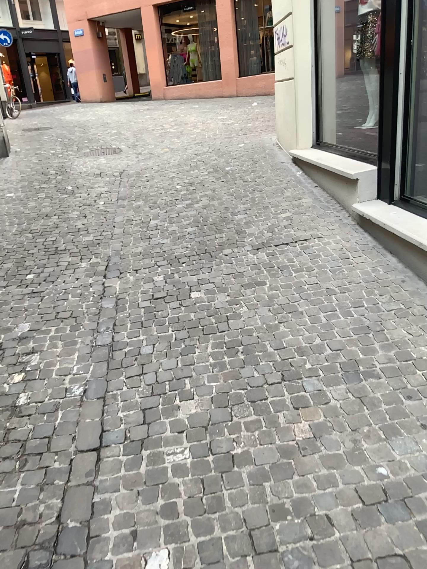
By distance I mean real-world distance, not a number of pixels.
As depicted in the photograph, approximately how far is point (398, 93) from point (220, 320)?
2383mm

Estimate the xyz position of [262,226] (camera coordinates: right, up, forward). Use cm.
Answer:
(48, 50, 461)

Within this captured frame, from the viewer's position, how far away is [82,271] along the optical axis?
4.18m

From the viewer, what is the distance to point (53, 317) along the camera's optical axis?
345cm

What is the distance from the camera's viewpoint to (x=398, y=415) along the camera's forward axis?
2275mm

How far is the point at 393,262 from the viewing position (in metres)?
3.67

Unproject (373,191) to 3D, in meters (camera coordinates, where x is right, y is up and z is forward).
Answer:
(1.45, 0.78, 4.27)

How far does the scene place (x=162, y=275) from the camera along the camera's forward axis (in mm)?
3922

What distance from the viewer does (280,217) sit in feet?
15.6

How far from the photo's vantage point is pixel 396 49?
3.86 metres

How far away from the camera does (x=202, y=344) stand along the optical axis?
9.73ft

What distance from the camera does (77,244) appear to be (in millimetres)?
4766

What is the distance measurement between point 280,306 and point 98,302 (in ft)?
4.57

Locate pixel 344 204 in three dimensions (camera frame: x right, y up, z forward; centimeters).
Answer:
(130, 73, 468)

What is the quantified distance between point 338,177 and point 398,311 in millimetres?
2284

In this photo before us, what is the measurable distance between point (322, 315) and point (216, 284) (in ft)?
3.00
